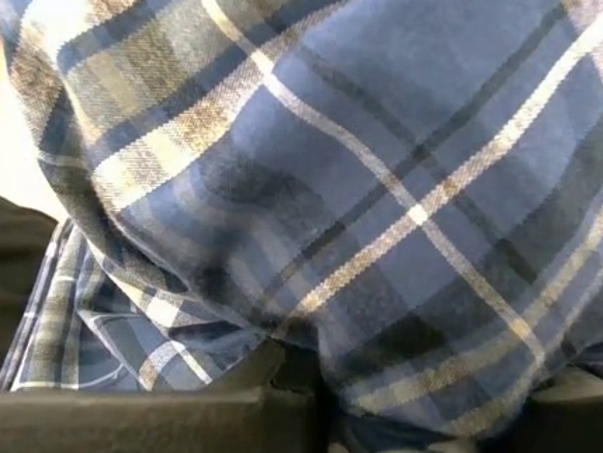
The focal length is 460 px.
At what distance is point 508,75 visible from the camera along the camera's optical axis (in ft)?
0.175

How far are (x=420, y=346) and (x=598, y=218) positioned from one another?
30 mm

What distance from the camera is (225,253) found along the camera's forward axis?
6.7 cm

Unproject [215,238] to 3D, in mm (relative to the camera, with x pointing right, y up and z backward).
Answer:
(-12, -2, -66)

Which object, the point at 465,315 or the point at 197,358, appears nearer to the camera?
the point at 465,315

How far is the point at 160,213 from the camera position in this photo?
6.5 centimetres

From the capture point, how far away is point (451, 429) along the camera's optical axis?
0.062 metres

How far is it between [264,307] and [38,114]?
0.146ft

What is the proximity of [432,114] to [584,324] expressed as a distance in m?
0.038

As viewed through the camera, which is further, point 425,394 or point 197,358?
point 197,358

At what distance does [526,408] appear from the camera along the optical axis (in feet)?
0.180

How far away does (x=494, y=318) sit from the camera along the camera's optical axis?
0.059 meters

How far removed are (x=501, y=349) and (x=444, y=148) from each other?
0.093 ft

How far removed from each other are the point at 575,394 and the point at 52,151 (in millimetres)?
82

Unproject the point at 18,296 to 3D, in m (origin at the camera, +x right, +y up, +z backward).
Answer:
(-0.159, -0.039, -0.271)

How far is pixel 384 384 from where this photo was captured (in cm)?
6.2

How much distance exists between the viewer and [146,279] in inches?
3.33

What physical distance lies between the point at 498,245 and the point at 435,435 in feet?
0.094

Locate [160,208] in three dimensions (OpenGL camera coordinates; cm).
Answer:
(-1.9, 0.2, -6.5)

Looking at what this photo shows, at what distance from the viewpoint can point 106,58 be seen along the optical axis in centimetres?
6.2
